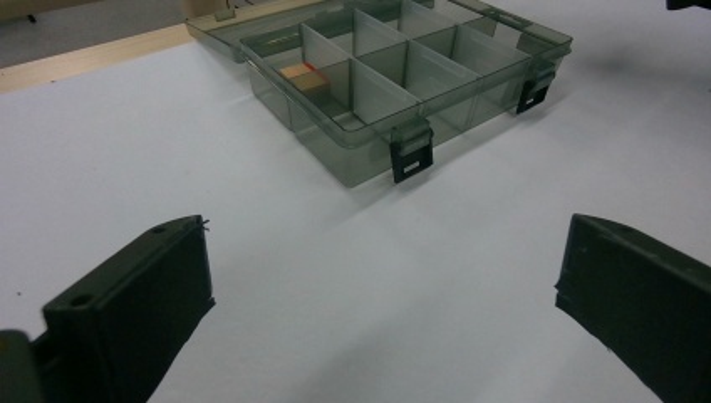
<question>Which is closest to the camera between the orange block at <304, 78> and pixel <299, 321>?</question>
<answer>Pixel <299, 321> is closer to the camera.</answer>
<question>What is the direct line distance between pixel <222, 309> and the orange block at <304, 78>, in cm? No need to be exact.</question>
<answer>About 14 cm apart.</answer>
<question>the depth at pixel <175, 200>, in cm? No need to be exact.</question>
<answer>About 20 cm.</answer>
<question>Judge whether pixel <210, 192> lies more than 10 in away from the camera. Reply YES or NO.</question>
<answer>NO</answer>
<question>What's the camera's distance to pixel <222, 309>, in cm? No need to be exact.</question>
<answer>Looks like 16 cm.</answer>
